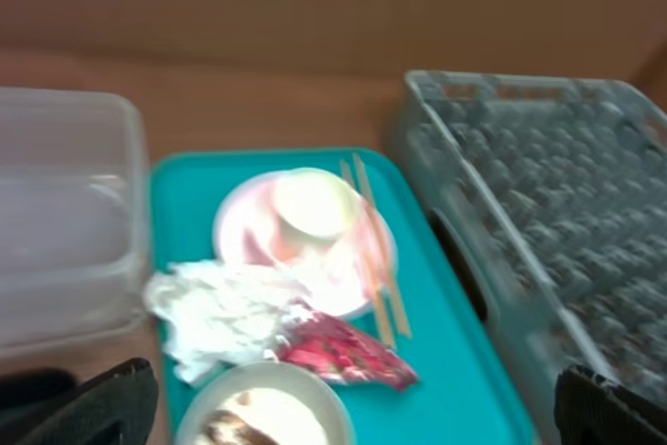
* **end effector lateral offset to the teal tray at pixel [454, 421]:** Right by 4 in
* **end effector tip to the round pale pink plate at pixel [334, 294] distance:** 12 in
* **axial distance tip to the teal tray:** 8 in
* **gripper-frame up/down to the teal tray:** Down by 10 in
